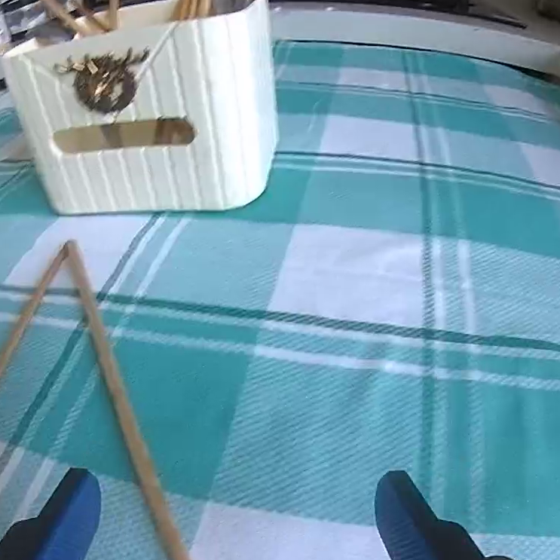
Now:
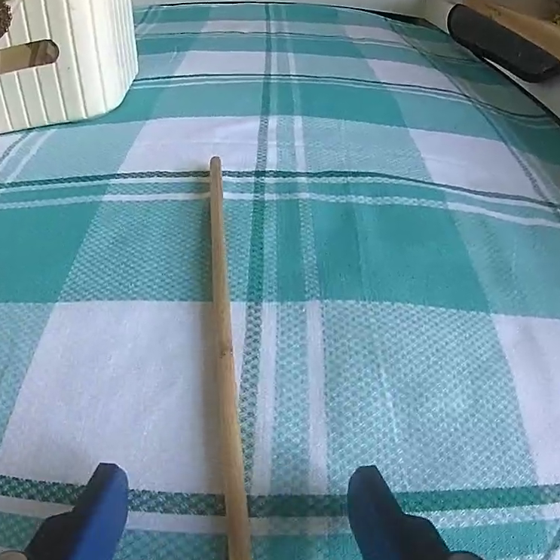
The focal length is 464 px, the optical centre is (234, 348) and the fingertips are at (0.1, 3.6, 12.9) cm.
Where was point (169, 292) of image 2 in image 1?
[332, 509]
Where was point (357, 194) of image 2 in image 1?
[527, 375]
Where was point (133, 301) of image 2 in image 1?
[293, 517]
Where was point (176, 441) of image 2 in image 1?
out of view
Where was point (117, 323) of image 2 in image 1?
[276, 542]
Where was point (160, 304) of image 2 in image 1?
[322, 524]
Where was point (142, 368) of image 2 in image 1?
out of view
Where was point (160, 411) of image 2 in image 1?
out of view
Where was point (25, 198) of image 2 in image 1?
[161, 328]
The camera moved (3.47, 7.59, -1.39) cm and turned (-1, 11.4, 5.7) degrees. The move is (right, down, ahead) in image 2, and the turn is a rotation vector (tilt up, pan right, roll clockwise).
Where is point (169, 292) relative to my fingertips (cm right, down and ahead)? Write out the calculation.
In image 1: (332, 509)
Lens distortion: small
Without the rotation = (332, 509) rotated by (1, -11.4, -5.7) degrees = (253, 490)
Disparity in y = 490 - 292 = 198 px
Pixels from centre = 490 - 348 = 142 px
Depth = (focal length * move down - pixels from centre * move ahead) / disparity = (464 * 7.59 - 142 * (-1.39)) / 198 = (3521.76 - (-197.38)) / 198 = 3719.14 / 198 = 18.8 cm
Right of the camera = (x - centre x) * depth / focal length = (169 - 234) * 18.8 / 464 = -2.6 cm
Down from the camera = (y - centre y) * depth / focal length = (292 - 348) * 18.8 / 464 = -2.3 cm
Offset = (right, down, depth) - fingertips = (-2.6, -2.3, 18.8) - (0.1, 3.6, 12.9) = (-2.7, -5.9, 5.9) cm
Between the fingers? no
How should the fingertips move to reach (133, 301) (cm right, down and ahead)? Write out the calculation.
In image 1: (293, 517)
Lens distortion: small
Without the rotation = (293, 517) rotated by (1, -11.4, -5.7) degrees = (216, 504)
Disparity in y = 504 - 301 = 203 px
Pixels from centre = 504 - 348 = 156 px
Depth = (focal length * move down - pixels from centre * move ahead) / disparity = (464 * 7.59 - 156 * (-1.39)) / 203 = (3521.76 - (-216.84)) / 203 = 3738.6 / 203 = 18.4 cm
Right of the camera = (x - centre x) * depth / focal length = (133 - 234) * 18.4 / 464 = -4.0 cm
Down from the camera = (y - centre y) * depth / focal length = (301 - 348) * 18.4 / 464 = -1.9 cm
Offset = (right, down, depth) - fingertips = (-4.0, -1.9, 18.4) - (0.1, 3.6, 12.9) = (-4.1, -5.5, 5.5) cm
Between the fingers? no
